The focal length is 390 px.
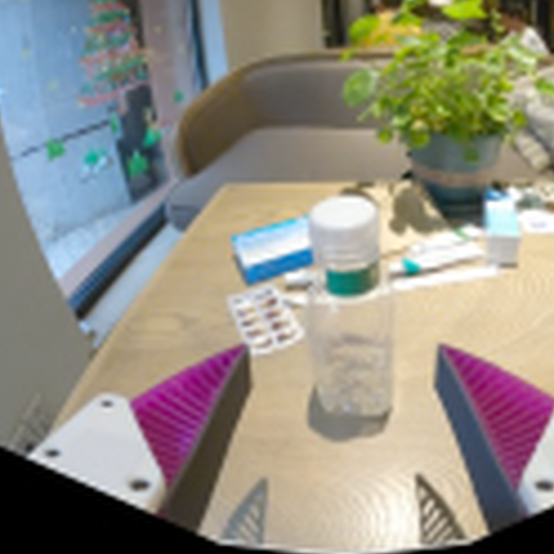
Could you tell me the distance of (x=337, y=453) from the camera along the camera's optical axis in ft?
0.865

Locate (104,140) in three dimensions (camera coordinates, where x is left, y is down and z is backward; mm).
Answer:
(580, -410, -1135)

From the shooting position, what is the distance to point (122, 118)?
1200 millimetres

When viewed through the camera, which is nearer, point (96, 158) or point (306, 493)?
point (306, 493)

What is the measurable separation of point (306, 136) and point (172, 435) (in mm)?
1413

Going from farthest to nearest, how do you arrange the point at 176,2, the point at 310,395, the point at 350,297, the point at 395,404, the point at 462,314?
the point at 176,2, the point at 462,314, the point at 310,395, the point at 395,404, the point at 350,297

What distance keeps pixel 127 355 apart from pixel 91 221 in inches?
35.44

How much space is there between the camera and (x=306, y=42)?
8.772 ft

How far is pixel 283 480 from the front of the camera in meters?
0.252

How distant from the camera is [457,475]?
22.4cm

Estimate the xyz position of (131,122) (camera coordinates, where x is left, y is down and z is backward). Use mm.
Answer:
(538, -516, -1249)

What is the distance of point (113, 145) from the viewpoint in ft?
3.883

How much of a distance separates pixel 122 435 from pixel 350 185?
572 millimetres

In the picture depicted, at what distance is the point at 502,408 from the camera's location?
0.100 metres

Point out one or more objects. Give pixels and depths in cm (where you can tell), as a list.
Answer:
- potted green plant (444,100): 39.5 cm
- clear plastic water bottle (350,323)
- blister pack (274,328): 37.8 cm
- small blue-and-white box (274,247): 44.2 cm

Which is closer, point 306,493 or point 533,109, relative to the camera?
point 306,493

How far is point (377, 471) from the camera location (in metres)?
0.244

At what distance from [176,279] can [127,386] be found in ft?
0.550
